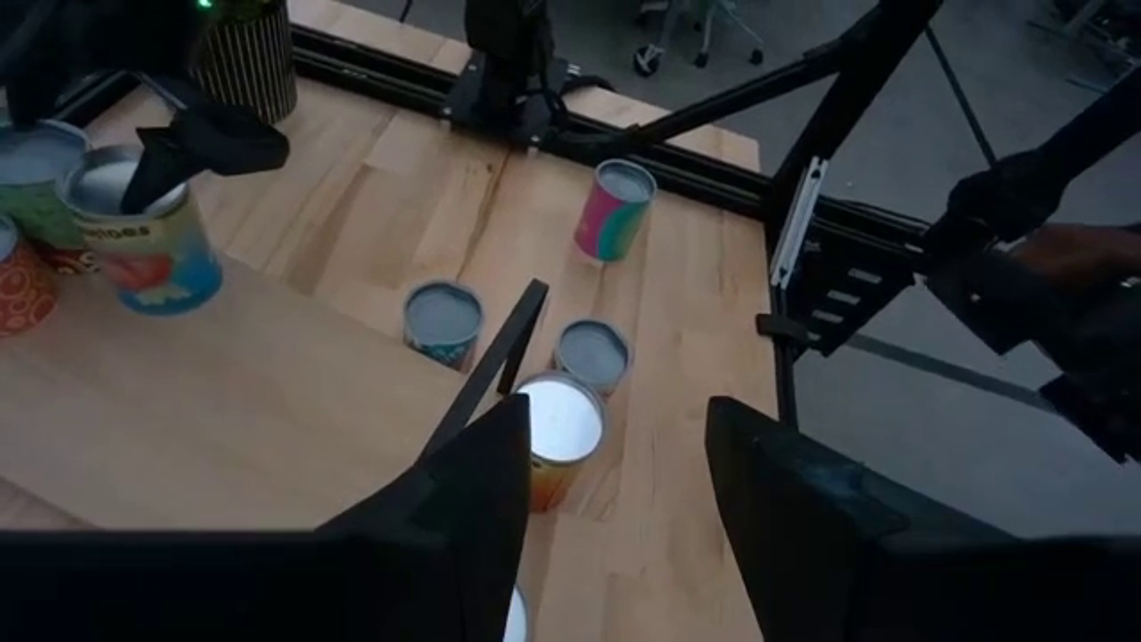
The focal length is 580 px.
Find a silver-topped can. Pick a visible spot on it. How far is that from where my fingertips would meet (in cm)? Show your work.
Where the fingertips would meet: pixel (628, 428), depth ≈ 11.0 cm
Silver-topped can: pixel (441, 305), depth ≈ 47.4 cm
Ahead = object depth − fingertip depth = 47.4 − 11.0 = 36.4 cm
Right of the fingertips ≈ -11.9 cm
Down from the fingertips ≈ -3.6 cm
Straight-line distance = √(ahead² + right² + down²) = √(36.4² + (-11.9)² + (-3.6)²) = 38.5 cm
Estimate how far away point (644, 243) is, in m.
0.664
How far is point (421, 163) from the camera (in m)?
0.646
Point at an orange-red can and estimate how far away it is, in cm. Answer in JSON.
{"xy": [29, 293], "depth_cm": 37.4}
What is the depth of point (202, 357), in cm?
40.2
